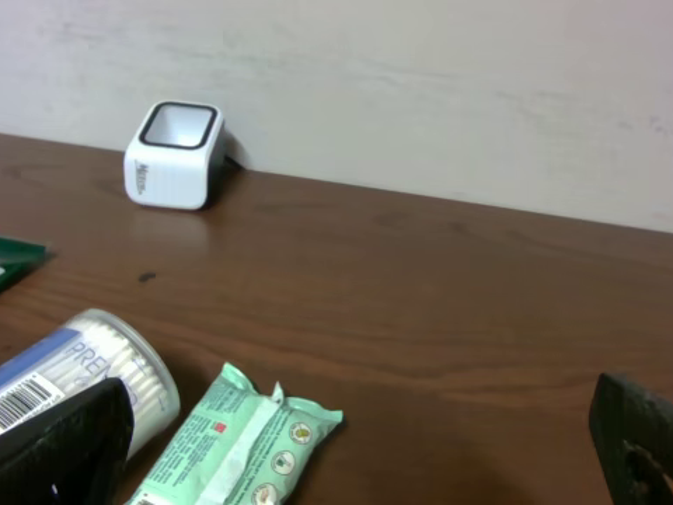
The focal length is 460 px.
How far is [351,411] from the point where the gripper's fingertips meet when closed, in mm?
216

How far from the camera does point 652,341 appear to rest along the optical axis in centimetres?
39.5

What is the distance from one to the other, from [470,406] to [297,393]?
0.120 metres

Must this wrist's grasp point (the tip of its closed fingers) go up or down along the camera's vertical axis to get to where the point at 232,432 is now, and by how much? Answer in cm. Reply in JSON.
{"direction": "down", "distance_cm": 6.2}

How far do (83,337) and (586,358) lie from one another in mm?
363

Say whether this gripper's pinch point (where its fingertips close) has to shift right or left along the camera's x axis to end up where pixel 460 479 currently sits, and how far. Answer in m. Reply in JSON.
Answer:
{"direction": "right", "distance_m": 0.070}

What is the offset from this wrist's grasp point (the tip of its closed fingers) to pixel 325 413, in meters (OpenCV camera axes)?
(-0.009, 0.064, 0.184)

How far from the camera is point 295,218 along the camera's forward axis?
1.713 ft

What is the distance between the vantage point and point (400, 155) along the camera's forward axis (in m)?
0.593

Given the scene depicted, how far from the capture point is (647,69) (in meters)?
0.504

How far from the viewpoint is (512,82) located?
531mm

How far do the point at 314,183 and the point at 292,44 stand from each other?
0.173 m

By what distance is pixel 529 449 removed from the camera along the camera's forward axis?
0.938 ft

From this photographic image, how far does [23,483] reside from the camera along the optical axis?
2.68 inches

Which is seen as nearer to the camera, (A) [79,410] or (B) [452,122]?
(A) [79,410]

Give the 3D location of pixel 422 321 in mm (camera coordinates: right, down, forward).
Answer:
(74, 59, 387)

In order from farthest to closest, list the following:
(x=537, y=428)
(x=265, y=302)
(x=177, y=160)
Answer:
(x=177, y=160)
(x=265, y=302)
(x=537, y=428)

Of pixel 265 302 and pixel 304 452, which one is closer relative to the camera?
pixel 304 452

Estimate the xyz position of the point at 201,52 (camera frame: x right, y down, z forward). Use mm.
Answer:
(-165, -245, 561)

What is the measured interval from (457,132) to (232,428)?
45.6cm

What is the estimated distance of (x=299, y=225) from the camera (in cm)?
51.0

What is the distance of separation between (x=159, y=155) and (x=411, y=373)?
34.4cm

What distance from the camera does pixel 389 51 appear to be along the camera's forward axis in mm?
532

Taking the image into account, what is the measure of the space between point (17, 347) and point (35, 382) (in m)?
0.142

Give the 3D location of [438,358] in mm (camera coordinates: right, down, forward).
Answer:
(79, 82, 350)

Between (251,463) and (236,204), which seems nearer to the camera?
(251,463)

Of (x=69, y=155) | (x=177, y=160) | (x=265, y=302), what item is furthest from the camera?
(x=69, y=155)
